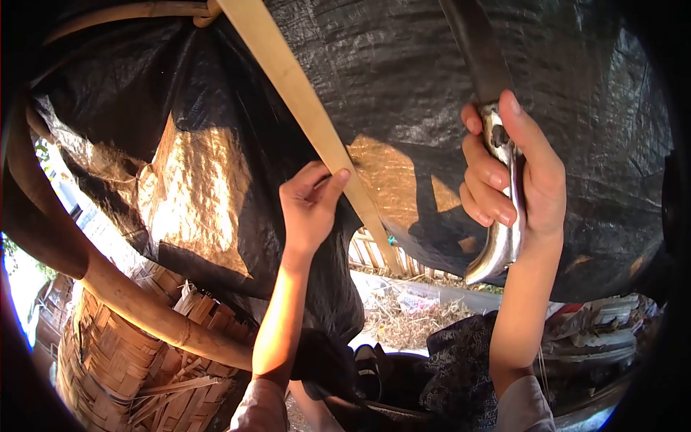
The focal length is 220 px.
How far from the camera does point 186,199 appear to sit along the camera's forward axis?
1.463ft

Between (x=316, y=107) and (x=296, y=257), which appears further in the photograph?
(x=296, y=257)

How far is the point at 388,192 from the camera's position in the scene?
0.630 meters

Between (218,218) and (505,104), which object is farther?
(218,218)

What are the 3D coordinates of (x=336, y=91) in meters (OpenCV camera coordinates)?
(-0.011, -0.262, 0.451)

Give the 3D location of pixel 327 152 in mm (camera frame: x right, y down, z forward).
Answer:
(-14, -59, 231)

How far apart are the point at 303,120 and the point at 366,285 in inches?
53.12

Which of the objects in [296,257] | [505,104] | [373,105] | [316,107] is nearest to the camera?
[505,104]

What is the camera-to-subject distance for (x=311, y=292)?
0.605m

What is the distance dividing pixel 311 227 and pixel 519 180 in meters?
0.205

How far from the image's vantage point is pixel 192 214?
0.457 meters

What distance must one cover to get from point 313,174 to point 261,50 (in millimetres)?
150

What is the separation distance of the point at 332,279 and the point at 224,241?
0.361 meters

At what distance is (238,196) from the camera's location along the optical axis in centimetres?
46.7

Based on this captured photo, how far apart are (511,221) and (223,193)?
0.518 meters

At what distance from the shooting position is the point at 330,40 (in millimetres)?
357

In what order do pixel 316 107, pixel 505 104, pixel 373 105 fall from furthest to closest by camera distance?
pixel 373 105 → pixel 316 107 → pixel 505 104

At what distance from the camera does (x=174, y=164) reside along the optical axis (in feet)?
1.377

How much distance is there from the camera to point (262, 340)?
0.267 meters

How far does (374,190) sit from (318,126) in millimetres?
455

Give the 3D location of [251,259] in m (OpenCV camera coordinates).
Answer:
(-0.223, 0.129, 0.505)

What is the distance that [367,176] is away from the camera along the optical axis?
2.012 feet

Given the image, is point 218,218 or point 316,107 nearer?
point 316,107
